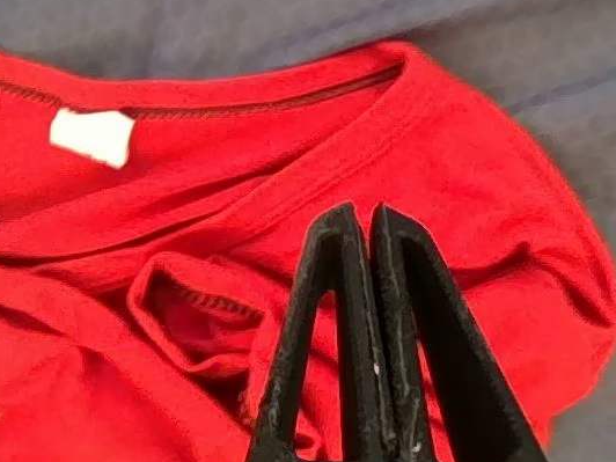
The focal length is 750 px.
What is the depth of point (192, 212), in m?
0.237
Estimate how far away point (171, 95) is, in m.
0.236
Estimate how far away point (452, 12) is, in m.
0.223
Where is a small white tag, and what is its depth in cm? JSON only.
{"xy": [93, 134], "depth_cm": 24.1}
